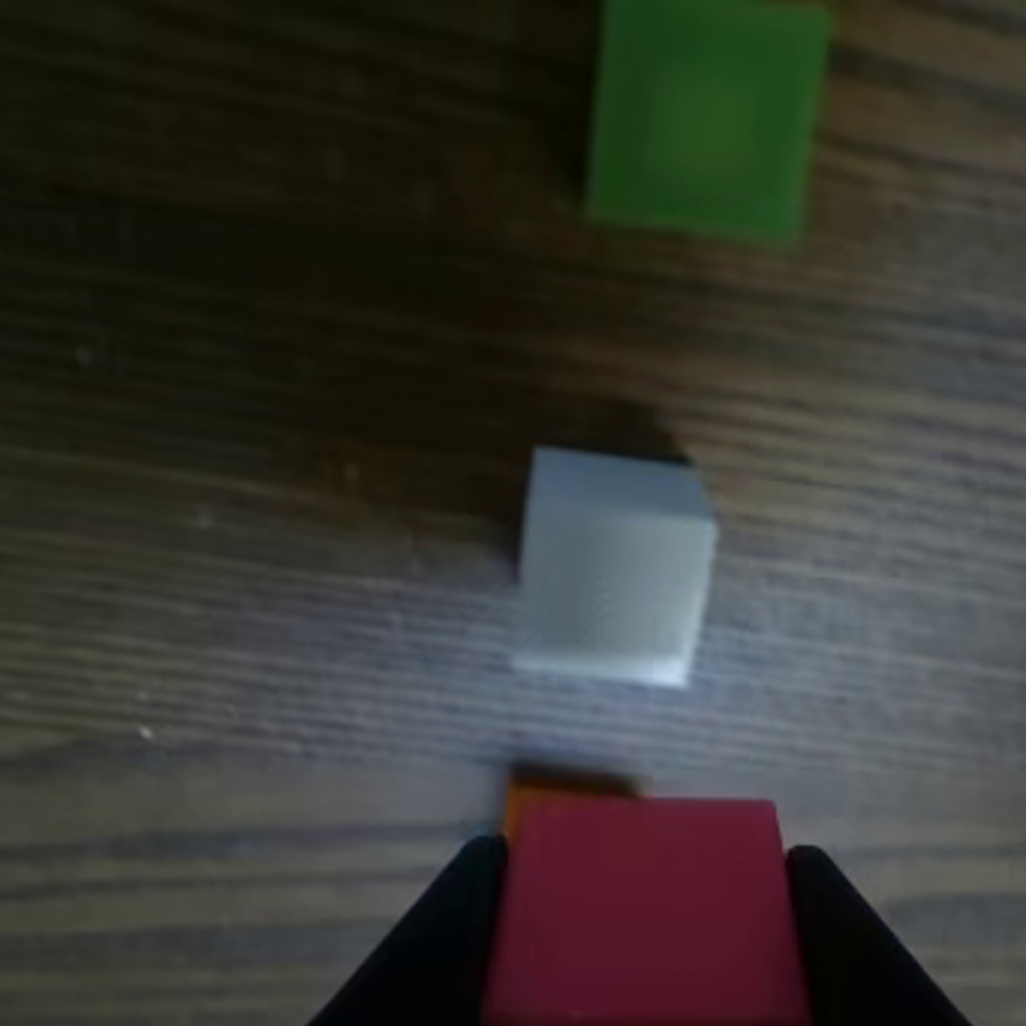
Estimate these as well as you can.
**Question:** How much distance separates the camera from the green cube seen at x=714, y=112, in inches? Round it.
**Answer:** 5

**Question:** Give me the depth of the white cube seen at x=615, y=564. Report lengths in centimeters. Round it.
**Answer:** 14

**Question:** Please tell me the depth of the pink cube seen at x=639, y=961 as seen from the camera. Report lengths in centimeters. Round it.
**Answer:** 8

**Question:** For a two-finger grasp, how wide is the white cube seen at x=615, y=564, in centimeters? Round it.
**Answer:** 3

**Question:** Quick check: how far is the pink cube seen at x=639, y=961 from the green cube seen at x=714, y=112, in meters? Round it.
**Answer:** 0.09

